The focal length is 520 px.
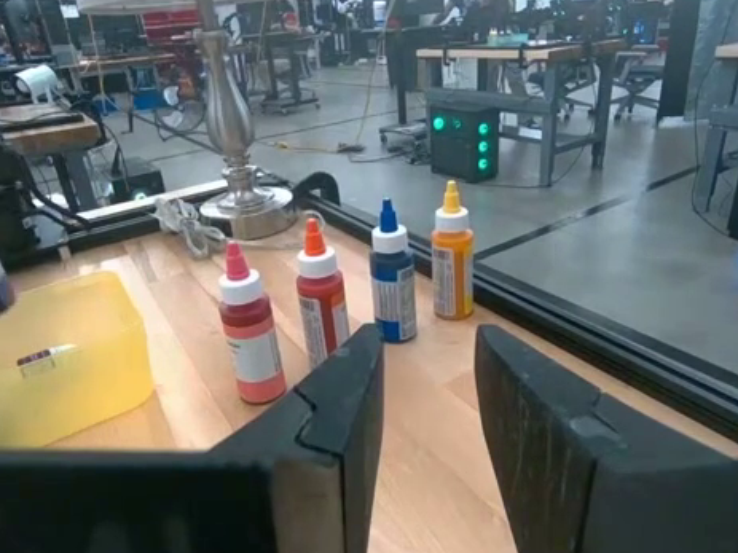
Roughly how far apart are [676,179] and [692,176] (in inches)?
6.81

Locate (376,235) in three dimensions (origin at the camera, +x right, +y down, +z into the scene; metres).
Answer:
(0.006, -0.032, 0.399)

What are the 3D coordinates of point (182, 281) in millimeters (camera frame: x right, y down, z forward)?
(-208, 5, 573)

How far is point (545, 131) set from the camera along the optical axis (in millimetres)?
3652

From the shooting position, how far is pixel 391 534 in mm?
273

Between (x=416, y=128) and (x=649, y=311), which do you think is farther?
(x=416, y=128)

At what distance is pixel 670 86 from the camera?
14.627ft

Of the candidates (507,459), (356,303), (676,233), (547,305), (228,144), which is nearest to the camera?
(507,459)

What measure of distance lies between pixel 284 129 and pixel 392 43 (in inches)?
51.16

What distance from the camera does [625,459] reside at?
2.30 inches

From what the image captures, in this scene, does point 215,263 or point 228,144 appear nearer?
point 215,263

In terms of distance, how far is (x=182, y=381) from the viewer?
409mm

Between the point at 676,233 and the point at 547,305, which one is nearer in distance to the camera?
the point at 547,305

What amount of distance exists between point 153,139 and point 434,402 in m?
4.834

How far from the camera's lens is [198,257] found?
62.8cm

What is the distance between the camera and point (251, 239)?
0.670 metres

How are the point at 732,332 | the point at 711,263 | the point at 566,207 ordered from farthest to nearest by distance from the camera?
the point at 566,207 > the point at 711,263 > the point at 732,332

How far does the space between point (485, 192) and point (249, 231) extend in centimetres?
339.1

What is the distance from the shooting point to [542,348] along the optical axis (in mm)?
408

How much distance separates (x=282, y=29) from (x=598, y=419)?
5.400 m

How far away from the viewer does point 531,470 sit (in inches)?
2.92

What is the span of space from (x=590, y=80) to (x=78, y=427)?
187.44 inches

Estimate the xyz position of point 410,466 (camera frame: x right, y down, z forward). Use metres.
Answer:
(0.025, 0.116, 0.314)
